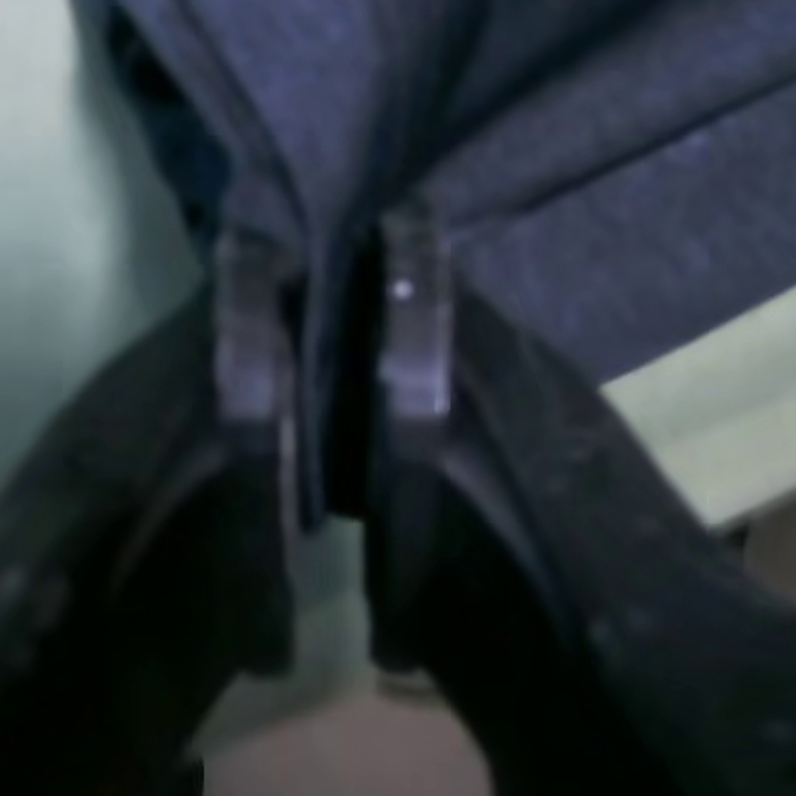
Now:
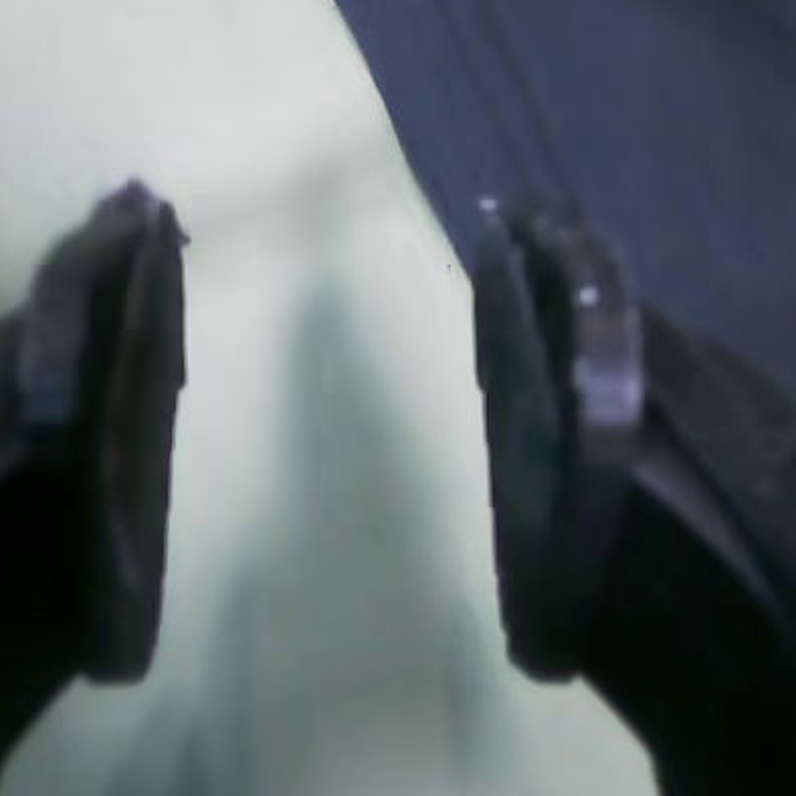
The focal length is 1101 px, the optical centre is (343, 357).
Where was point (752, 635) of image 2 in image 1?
on the gripper
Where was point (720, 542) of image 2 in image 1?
on the gripper
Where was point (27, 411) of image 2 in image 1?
on the gripper
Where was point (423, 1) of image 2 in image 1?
out of view
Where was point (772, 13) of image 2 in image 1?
out of view
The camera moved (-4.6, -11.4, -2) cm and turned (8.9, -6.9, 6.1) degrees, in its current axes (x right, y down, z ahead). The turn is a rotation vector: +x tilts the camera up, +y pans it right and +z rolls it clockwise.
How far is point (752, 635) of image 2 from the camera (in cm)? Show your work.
Same point in image 1: it moves with the camera, so can't triangulate
Depth ≈ 6.8 cm
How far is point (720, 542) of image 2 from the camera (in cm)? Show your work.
Same point in image 1: it moves with the camera, so can't triangulate
Depth ≈ 7.0 cm
